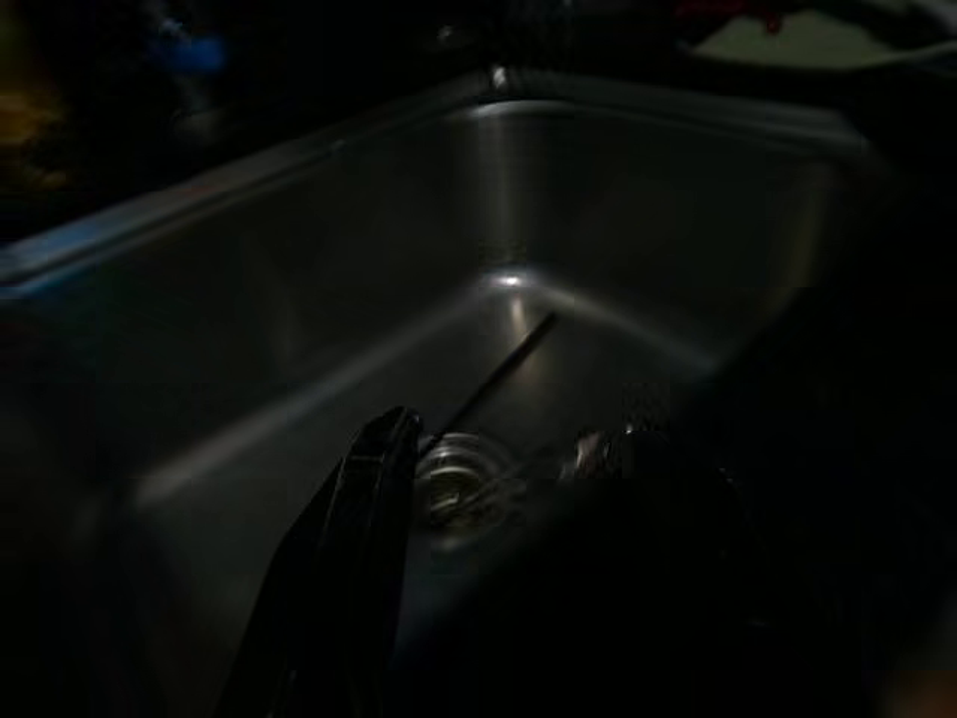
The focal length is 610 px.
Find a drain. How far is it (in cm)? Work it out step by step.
Position in the image: (470, 486)
Edges: (423, 529), (503, 448)
Size in pixels = sqrt((503 - 423)**2 + (529 - 448)**2) = 114 px
Actual size ~ 9.0 cm
Distance from the camera = focal length * actual size / size in pixels = 610 * 9.0 / 114 = 48.2 cm
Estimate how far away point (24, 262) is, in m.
0.38
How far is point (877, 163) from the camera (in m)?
0.36
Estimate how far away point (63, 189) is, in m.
0.41
